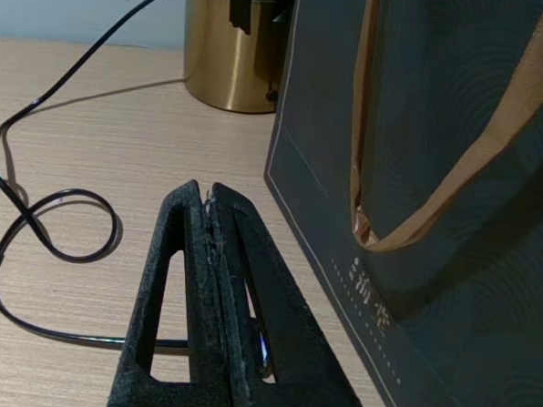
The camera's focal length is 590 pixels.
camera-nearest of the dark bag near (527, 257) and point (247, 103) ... The dark bag near (527, 257)
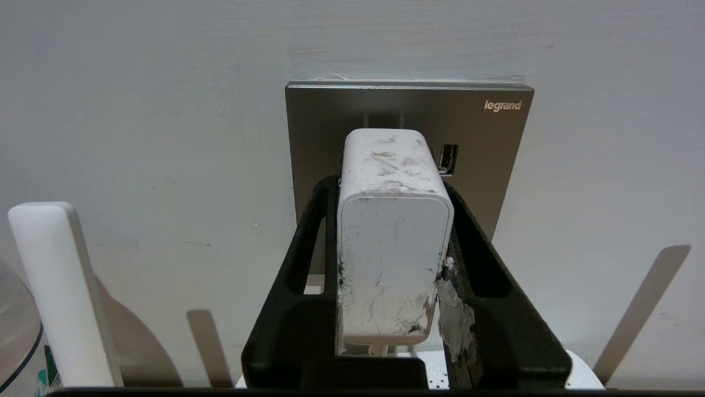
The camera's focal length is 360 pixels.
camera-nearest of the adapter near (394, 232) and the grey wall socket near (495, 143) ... The adapter
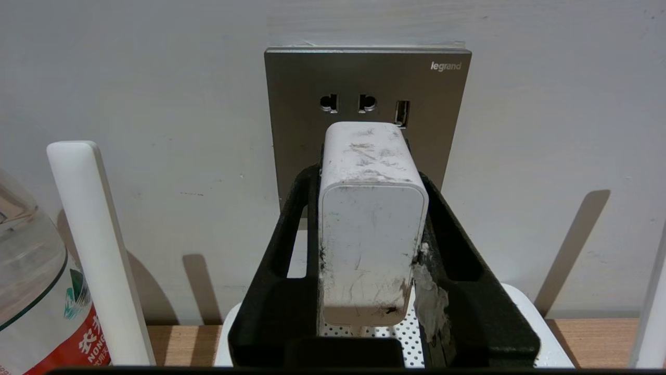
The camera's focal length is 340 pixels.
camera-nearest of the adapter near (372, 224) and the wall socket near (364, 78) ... The adapter
